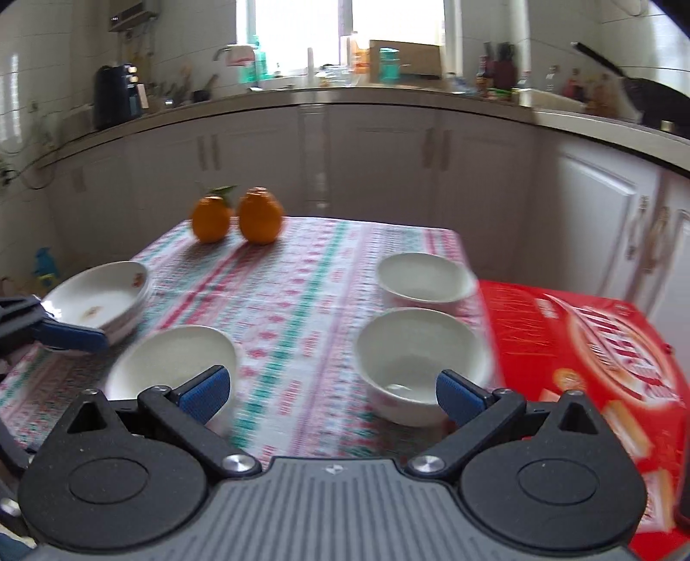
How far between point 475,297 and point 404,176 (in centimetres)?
77.9

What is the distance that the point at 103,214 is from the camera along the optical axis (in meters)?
1.274

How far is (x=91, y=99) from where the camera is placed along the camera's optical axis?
1.128m

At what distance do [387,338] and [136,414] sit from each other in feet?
0.731

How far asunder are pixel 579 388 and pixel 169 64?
2.050 metres

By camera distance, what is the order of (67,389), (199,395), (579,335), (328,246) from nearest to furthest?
(199,395), (67,389), (579,335), (328,246)

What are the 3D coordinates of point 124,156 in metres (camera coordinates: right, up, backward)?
(-0.929, 0.621, -1.100)

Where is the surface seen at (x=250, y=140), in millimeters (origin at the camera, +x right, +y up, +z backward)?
(-302, 565, -1038)

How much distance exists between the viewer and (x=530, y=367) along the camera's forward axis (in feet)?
0.961

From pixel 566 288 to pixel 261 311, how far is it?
0.841 metres

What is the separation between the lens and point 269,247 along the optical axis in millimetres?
513

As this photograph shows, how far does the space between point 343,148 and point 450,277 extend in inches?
32.96

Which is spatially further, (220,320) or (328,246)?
(328,246)

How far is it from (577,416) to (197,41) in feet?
6.383

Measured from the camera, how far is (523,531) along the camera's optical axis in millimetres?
32

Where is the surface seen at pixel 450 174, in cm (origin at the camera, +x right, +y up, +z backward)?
(40.2, 42.3, -101.0)

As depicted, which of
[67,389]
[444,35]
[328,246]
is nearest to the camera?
[67,389]

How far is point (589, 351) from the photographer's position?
0.979 feet

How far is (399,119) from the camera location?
0.936 m

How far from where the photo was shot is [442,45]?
115.3 cm

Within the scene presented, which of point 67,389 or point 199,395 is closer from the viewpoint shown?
point 199,395

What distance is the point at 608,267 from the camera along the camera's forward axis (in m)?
0.539
